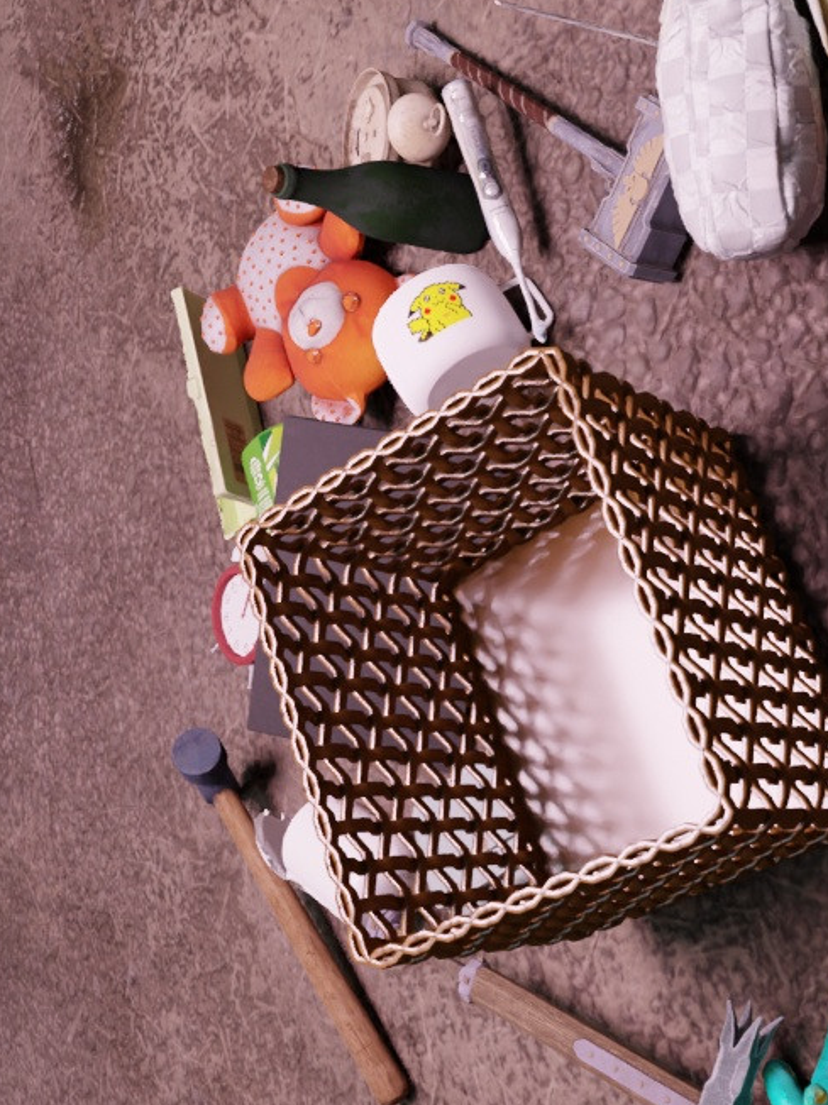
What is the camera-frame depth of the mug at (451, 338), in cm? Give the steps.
Edge pixels: (381, 367), (503, 292)
Real size across the view ≈ 9.6 cm
Size in pixels = √((503 - 381)² + (367 - 292)²) = 143 px
Focal length ≈ 1550 px
Distance from the camera = focal length × real size / size in pixels = 1550 × 9.6 / 143 = 104.1 cm
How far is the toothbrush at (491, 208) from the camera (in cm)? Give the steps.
Edge pixels: (450, 80), (546, 341)
Real size across the view ≈ 18.3 cm
Size in pixels = √((546 - 450)² + (341 - 80)²) = 278 px
Distance from the camera = focal length × real size / size in pixels = 1550 × 18.3 / 278 = 102.0 cm
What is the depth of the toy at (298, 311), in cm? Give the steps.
Edge pixels: (363, 235), (251, 399)
Real size across the view ≈ 14.8 cm
Size in pixels = √((363 - 251)² + (399 - 235)²) = 199 px
Distance from the camera = focal length × real size / size in pixels = 1550 × 14.8 / 199 = 115.3 cm
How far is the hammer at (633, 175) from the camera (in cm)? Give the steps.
Edge pixels: (423, 23), (646, 281)
Real size across the view ≈ 22.4 cm
Size in pixels = √((646 - 423)² + (281 - 23)²) = 341 px
Distance from the camera = focal length × real size / size in pixels = 1550 × 22.4 / 341 = 101.8 cm
